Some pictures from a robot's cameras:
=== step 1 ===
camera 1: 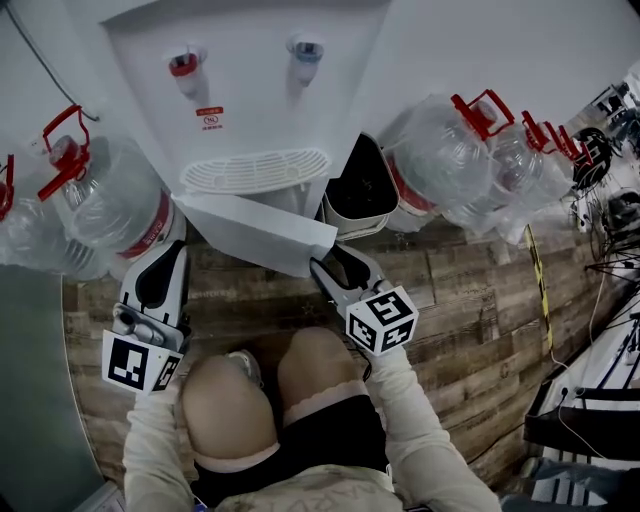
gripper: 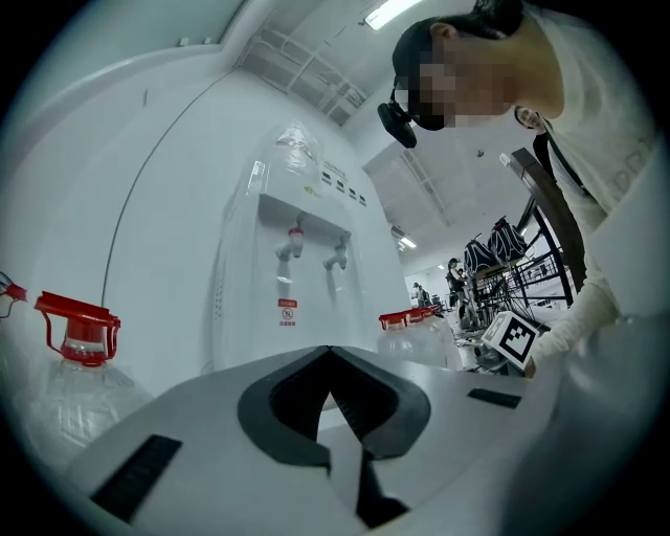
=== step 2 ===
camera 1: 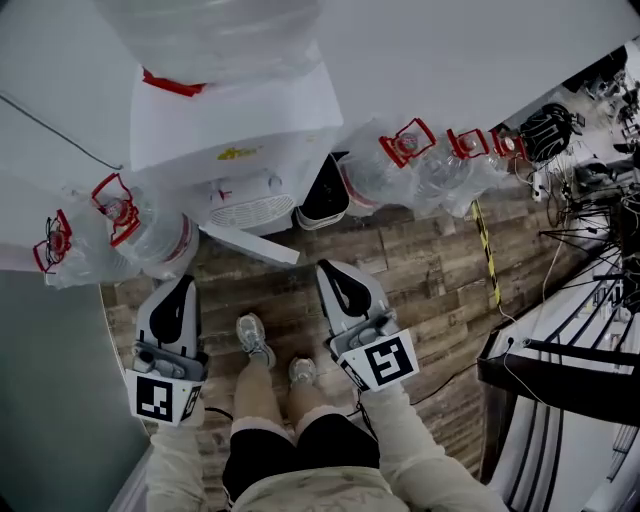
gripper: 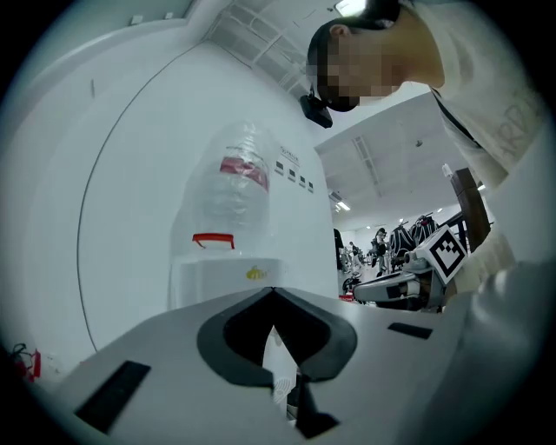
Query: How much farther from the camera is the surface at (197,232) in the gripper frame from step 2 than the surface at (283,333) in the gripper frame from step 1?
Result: 8.6 cm
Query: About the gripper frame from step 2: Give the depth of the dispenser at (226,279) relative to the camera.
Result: 22.2 cm
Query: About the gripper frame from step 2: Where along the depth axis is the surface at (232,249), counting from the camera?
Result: 32.9 cm
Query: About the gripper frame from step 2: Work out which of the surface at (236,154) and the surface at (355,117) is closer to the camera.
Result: the surface at (236,154)
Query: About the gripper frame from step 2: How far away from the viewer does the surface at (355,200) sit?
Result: 587.6 cm
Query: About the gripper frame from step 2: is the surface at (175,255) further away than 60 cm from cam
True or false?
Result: false
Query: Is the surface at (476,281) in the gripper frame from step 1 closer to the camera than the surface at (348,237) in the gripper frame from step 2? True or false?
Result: true
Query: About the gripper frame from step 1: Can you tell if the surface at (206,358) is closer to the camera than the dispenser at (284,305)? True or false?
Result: false
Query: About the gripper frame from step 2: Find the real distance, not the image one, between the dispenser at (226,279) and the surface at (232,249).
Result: 11.5 cm
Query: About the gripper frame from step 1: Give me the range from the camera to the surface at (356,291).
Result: 36.8 cm
